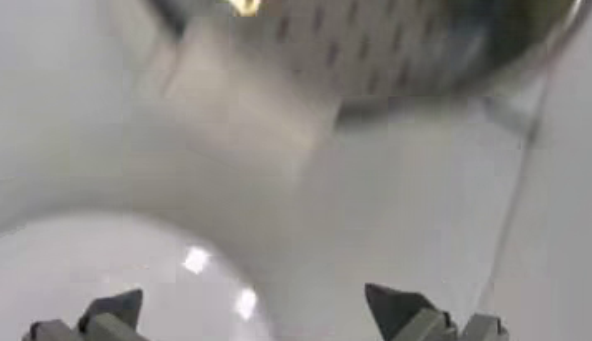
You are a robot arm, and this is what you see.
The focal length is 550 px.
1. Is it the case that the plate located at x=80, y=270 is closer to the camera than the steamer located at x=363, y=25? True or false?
false
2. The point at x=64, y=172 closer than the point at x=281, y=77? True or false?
false
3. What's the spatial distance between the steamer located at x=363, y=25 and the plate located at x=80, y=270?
about 269 millimetres
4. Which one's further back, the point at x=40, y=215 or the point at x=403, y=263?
the point at x=403, y=263
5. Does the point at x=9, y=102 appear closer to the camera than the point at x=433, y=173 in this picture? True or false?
true
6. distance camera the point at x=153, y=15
about 271 millimetres
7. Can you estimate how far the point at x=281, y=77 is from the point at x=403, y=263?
about 323 millimetres
